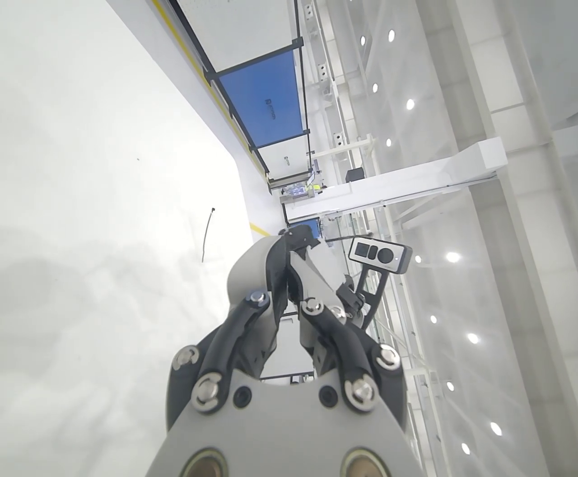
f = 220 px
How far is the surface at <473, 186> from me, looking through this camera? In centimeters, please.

Measured from the camera, the surface at <473, 186> is 270.2 cm away.

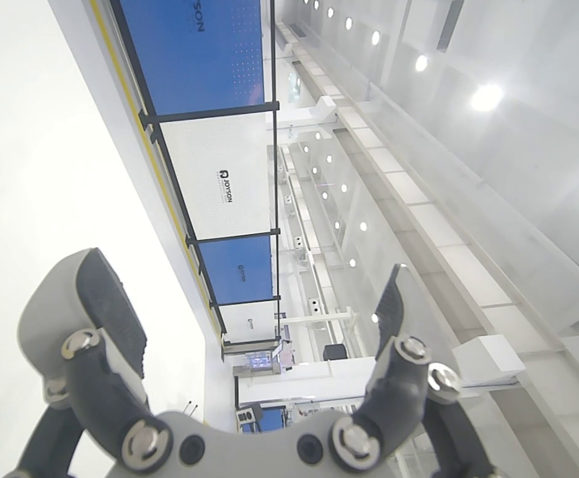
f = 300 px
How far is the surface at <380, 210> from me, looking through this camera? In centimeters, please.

Measured from the camera, the surface at <380, 210> is 476.7 cm away.

